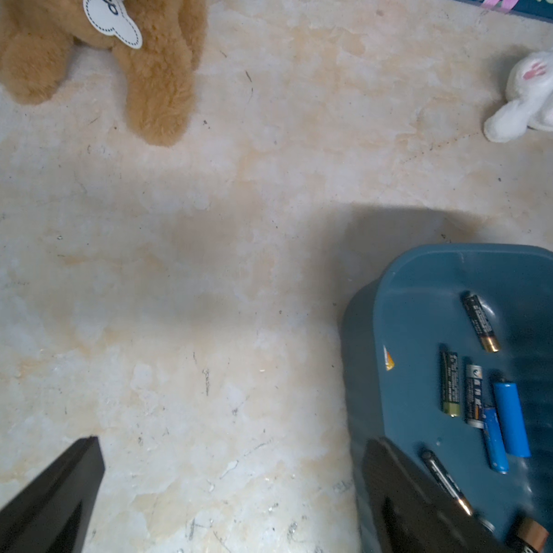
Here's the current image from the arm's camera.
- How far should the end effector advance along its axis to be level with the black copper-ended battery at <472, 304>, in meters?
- 0.151 m.
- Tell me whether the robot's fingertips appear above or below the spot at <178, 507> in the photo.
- Above.
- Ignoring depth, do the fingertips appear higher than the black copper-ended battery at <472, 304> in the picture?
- No.
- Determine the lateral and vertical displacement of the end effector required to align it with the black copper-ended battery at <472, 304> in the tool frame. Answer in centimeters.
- 18.6 cm right, 4.3 cm down.
